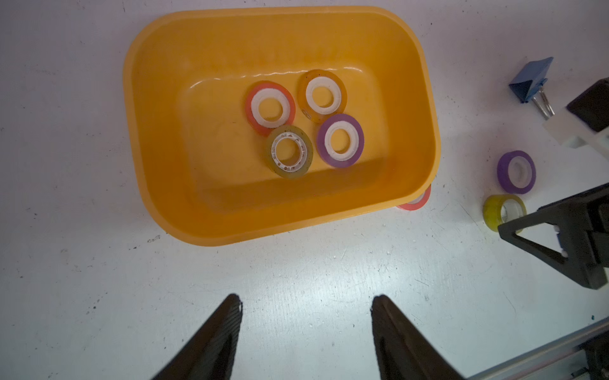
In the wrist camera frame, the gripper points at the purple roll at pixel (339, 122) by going up.
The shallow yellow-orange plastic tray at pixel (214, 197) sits 6.2 inches from the gripper's fingertips.
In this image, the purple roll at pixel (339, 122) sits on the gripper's right.
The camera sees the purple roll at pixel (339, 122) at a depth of 9.1 inches.
